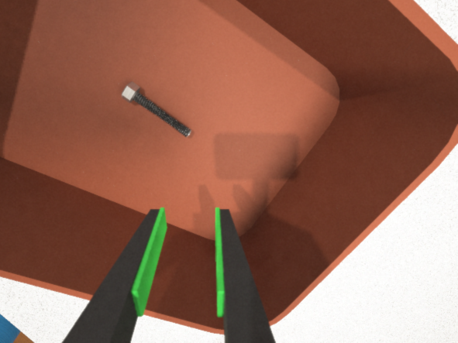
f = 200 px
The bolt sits 14 centimeters from the camera.
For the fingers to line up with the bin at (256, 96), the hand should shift 5 centimeters right.
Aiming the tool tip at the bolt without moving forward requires 4 centimeters left and 5 centimeters up.
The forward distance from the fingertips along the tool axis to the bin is 9 centimeters.
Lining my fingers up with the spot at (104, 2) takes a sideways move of 6 centimeters left.
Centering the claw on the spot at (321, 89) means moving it 10 centimeters right and 5 centimeters up.
